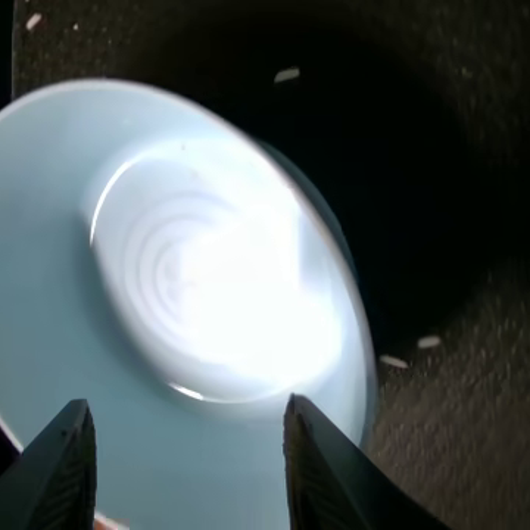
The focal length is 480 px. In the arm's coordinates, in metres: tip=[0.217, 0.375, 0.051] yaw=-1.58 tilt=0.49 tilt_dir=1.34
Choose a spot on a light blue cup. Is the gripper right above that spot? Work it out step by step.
Light blue cup: pixel (152, 295)
Going straight down, the gripper lands at: (285, 325)
Offset right in the picture ≈ -0.047 m
Offset up in the picture ≈ 0.001 m
Picture right, in the arm's axes = (cos(yaw), sin(yaw)) = (cos(-1.58), sin(-1.58)) = (-0.009, -1.000)
Picture up, in the arm's axes = (-sin(yaw), cos(yaw)) = (1.000, -0.009)
Move = offset right * picture right + offset up * picture up = -0.047 * (-0.009, -1.000) + 0.001 * (1.000, -0.009) = (0.001, 0.047) m
New position = tip + move = (0.217, 0.375) + (0.001, 0.047) = (0.218, 0.422) m
Distance to move = sqrt(0.001^2 + 0.047^2) = 0.047 m
Lined up (within 0.02 m)? 0.047 >= 0.02, so no
